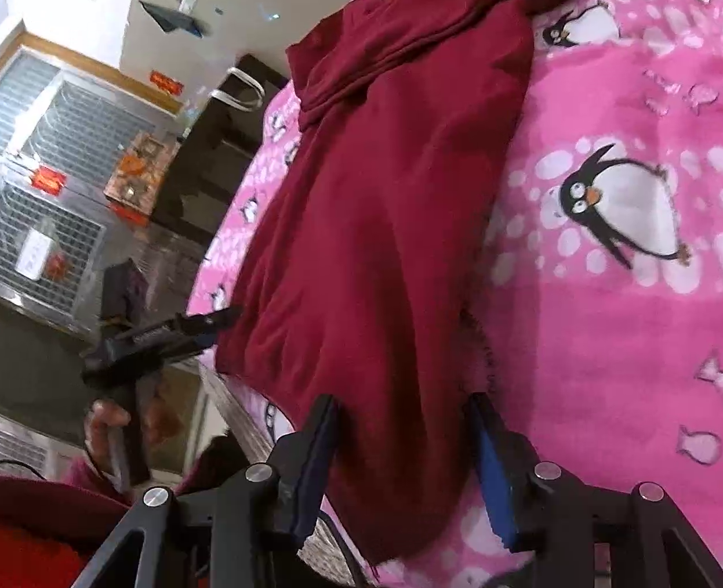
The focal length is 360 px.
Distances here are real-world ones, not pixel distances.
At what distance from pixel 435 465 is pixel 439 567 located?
36 mm

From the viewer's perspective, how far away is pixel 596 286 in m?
0.097

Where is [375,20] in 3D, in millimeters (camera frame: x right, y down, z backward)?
(7, -296, -304)

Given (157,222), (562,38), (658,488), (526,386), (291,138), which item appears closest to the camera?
(658,488)

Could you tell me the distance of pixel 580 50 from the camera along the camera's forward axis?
0.133 metres

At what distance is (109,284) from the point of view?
275 millimetres

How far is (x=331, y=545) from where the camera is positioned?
0.449 ft

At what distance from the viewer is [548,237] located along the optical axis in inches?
4.63

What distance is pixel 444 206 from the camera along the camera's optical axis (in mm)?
140

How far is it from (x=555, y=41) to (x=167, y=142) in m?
2.508

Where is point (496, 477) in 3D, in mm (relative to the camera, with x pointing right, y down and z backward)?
(32, 45, -75)

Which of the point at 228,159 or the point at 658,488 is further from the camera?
the point at 228,159

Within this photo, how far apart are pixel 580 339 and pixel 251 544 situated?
10.4 cm

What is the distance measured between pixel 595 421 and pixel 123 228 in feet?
8.533

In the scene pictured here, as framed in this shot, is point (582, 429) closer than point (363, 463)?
Yes

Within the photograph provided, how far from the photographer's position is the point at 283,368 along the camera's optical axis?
223mm

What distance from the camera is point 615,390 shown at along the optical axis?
0.080 meters

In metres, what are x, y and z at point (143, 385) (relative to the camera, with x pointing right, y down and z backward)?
(-0.208, 0.081, -0.285)

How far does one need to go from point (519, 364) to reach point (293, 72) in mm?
478

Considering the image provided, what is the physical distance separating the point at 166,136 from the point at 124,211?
61.8 centimetres

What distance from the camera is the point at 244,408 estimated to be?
287mm

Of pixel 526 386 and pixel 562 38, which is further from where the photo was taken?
pixel 562 38

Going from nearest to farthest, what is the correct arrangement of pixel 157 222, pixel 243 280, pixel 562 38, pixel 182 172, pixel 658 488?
pixel 658 488
pixel 562 38
pixel 243 280
pixel 182 172
pixel 157 222
